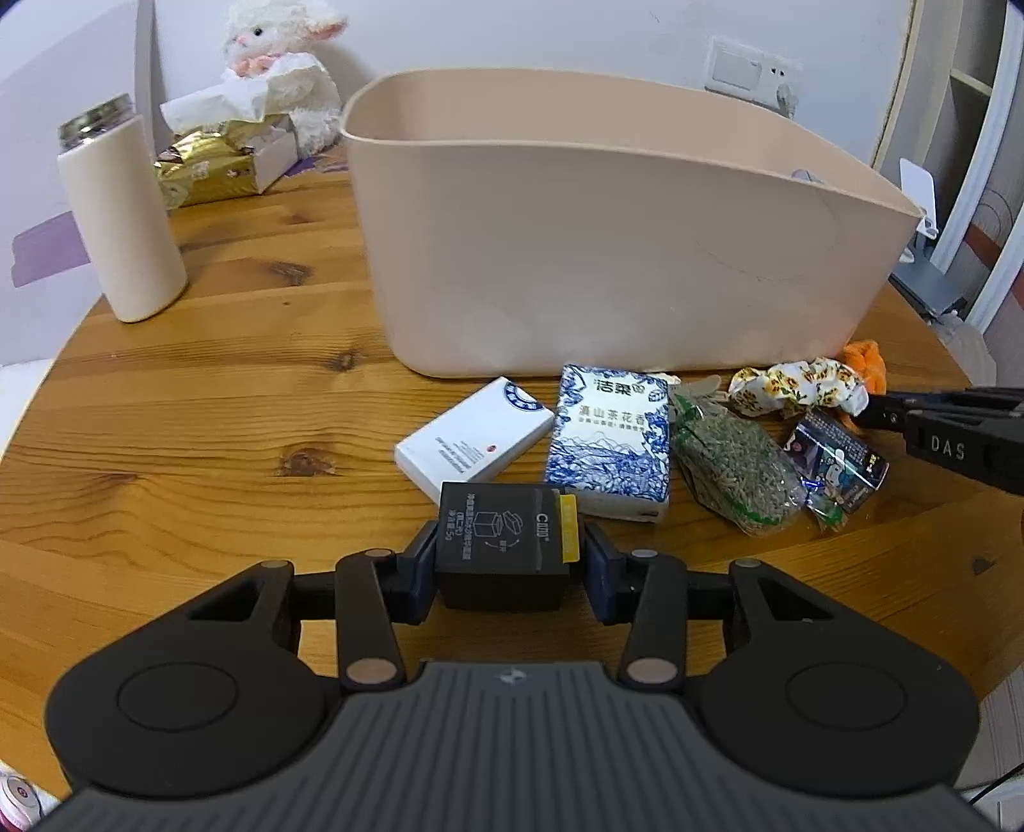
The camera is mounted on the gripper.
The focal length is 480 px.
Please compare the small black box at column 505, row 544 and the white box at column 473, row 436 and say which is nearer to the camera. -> small black box
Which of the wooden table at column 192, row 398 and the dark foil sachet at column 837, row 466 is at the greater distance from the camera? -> wooden table
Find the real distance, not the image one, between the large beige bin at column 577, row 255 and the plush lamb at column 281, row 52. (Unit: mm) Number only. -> 489
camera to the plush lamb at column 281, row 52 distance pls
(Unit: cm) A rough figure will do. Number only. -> 37
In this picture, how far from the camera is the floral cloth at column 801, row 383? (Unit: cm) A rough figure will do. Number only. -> 18
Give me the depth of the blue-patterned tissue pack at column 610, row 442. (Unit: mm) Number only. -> 178
